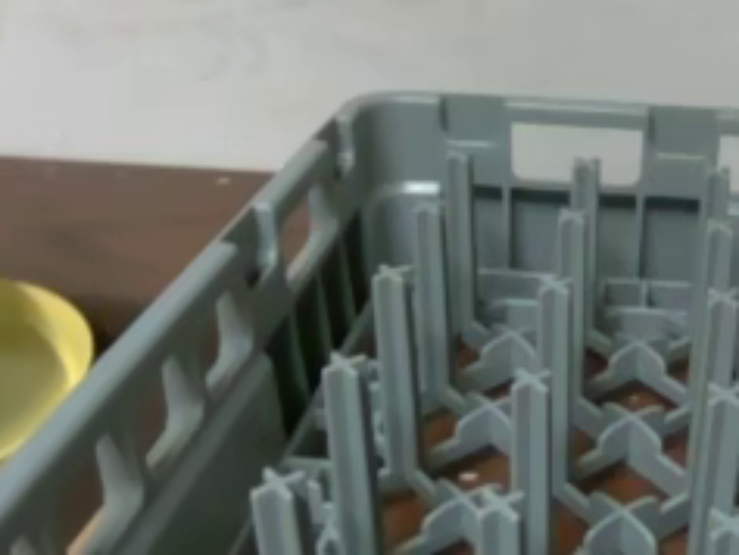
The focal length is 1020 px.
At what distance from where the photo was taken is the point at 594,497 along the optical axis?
0.338 meters

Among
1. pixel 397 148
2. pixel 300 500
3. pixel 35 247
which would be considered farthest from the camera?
pixel 35 247

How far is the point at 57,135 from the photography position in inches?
27.03

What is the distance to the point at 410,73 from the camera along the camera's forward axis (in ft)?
1.982

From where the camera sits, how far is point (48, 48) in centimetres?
66.2

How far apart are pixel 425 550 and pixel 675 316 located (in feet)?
0.567

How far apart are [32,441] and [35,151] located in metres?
0.474

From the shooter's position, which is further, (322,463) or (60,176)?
(60,176)

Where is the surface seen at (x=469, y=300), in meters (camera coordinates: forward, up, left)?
(0.453, -0.011, -0.045)

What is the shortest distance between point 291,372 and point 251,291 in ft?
0.148

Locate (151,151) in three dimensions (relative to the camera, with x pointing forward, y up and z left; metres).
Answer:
(0.674, 0.076, 0.129)

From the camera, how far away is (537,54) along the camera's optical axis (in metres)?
0.578

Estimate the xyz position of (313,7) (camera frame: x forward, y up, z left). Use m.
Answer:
(0.604, 0.152, 0.028)

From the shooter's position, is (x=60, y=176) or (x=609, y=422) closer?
(x=609, y=422)

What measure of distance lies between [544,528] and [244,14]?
0.411 metres

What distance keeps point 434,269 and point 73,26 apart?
0.342 meters

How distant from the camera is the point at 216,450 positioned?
328 millimetres

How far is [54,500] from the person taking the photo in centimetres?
24.8

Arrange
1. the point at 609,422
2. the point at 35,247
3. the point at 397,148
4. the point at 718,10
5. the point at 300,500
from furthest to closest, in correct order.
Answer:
1. the point at 35,247
2. the point at 718,10
3. the point at 397,148
4. the point at 609,422
5. the point at 300,500

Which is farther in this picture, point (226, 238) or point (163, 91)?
point (163, 91)

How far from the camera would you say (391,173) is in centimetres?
46.9

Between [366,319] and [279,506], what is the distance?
0.662 ft

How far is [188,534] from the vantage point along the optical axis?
31.0cm
